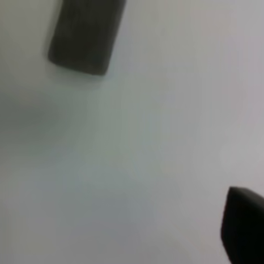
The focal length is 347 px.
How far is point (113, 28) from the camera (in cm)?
31.2
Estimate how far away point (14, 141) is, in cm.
33.3
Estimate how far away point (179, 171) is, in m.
0.324
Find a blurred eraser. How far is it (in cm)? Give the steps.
Position in the image: (87, 34)
Edges: (57, 24), (115, 39)
Size in the image = sqrt((115 - 57)**2 + (39 - 24)**2) = 60 px
Actual size ~ 5.3 cm
Depth = focal length * actual size / size in the image = 347 * 5.3 / 60 = 30.7 cm
